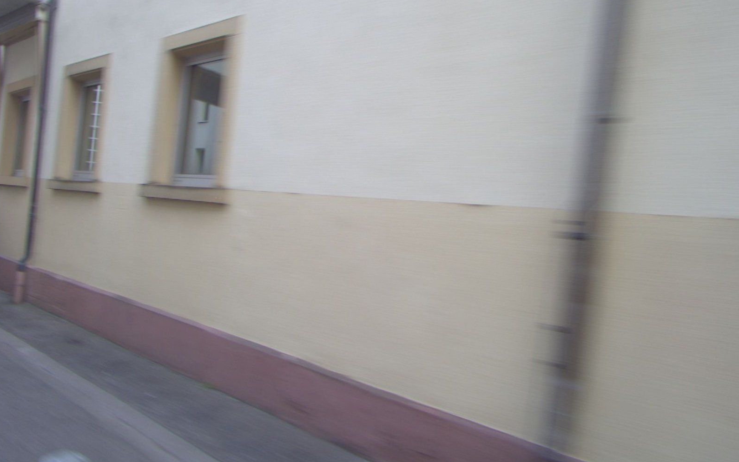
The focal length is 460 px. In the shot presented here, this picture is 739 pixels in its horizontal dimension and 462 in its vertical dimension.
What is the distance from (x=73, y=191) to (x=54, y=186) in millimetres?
466

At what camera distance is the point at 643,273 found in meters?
2.39

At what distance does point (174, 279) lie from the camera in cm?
481

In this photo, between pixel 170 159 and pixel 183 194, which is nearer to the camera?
pixel 183 194

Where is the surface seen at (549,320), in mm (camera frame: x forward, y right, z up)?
(2621, 1025, -497)

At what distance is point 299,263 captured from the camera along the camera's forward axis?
149 inches

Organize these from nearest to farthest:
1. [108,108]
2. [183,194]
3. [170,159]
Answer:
[183,194] < [170,159] < [108,108]

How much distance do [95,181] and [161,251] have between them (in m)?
1.79

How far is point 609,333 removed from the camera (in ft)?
8.04

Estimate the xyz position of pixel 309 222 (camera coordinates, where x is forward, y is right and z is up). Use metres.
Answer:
(3.77, -0.49, 0.07)

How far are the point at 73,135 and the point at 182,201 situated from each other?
128 inches

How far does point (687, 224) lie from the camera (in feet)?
7.59

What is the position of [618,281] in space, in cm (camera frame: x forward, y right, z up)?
(245, 133, -26)

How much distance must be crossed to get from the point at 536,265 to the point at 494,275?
10.2 inches

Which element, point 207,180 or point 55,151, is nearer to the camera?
point 207,180

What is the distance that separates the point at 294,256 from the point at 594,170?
2337 millimetres

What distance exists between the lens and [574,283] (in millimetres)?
2522

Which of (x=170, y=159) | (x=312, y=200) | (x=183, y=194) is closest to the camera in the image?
(x=312, y=200)

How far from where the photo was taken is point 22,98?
830cm

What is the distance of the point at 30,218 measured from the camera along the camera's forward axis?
22.8 feet

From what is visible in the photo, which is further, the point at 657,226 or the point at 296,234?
the point at 296,234

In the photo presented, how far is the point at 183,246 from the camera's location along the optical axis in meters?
4.75

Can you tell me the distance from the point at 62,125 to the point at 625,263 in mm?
7338
